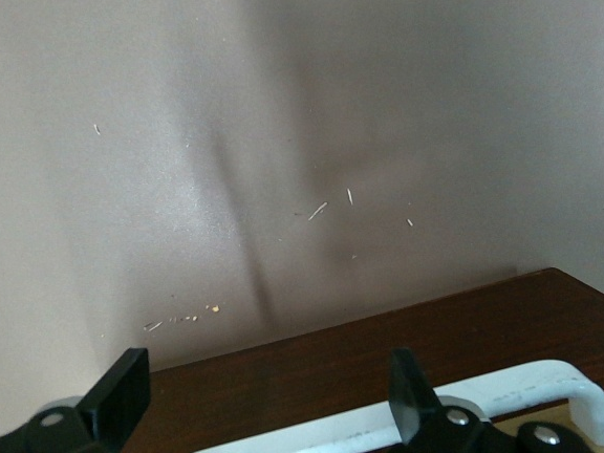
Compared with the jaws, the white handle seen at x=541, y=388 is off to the right.
